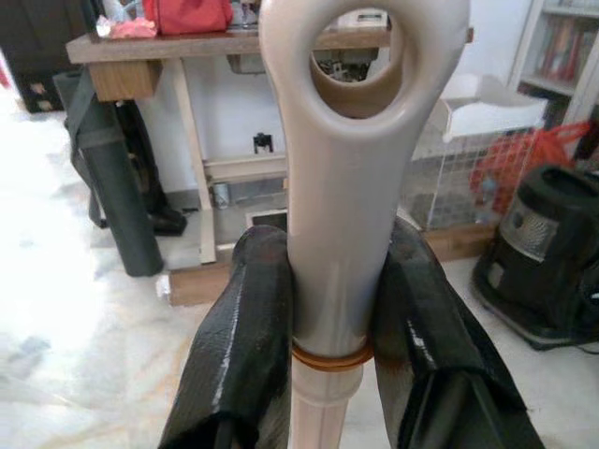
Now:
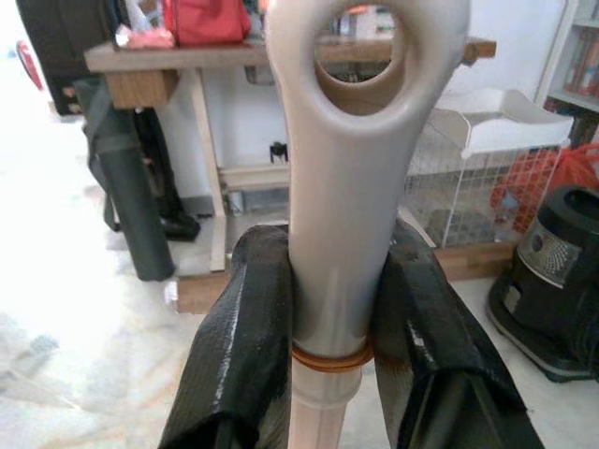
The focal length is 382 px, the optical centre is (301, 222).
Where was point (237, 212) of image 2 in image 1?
[223, 205]
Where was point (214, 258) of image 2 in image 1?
[204, 251]
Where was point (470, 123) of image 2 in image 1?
[450, 109]
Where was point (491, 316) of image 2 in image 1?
[477, 293]
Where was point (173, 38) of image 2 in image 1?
[156, 28]
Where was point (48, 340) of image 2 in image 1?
[39, 340]
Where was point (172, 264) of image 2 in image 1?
[161, 258]
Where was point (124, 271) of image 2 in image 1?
[112, 268]
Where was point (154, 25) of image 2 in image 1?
[133, 15]
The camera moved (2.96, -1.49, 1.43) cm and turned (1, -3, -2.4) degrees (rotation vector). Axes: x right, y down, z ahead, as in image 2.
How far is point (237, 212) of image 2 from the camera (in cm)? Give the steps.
Match in image 1: (223, 205)
Lens distortion: small
With the camera's turn undone = (223, 205) rotated by (-1, 3, 2.4) degrees = (244, 209)
Parallax in x = 244 - 237 = 7 px, too small to triangulate
Depth ≈ 161.3 cm
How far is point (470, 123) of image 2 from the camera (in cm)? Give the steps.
Match in image 1: (450, 109)
Lens distortion: small
With the camera's turn undone = (450, 109) rotated by (-1, 3, 2.4) degrees = (477, 121)
Parallax in x = 477 - 470 = 7 px, too small to triangulate
Depth ≈ 109.9 cm
